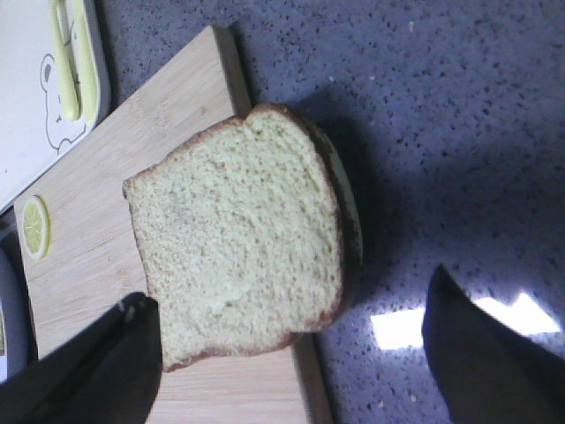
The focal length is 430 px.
less depth (the spot at pixel (107, 375) vs the spot at pixel (523, 110))	the spot at pixel (107, 375)
d(the spot at pixel (523, 110), the spot at pixel (466, 260))	5.9 cm
distant one of the spot at pixel (466, 260), the spot at pixel (64, 80)	the spot at pixel (64, 80)
the spot at pixel (436, 178) depth from viewpoint	17.8 cm
nearest to cam (the spot at pixel (116, 118)|the spot at pixel (401, 295))	the spot at pixel (401, 295)
straight-line distance the spot at pixel (401, 295) to the spot at pixel (436, 178)	5.2 cm
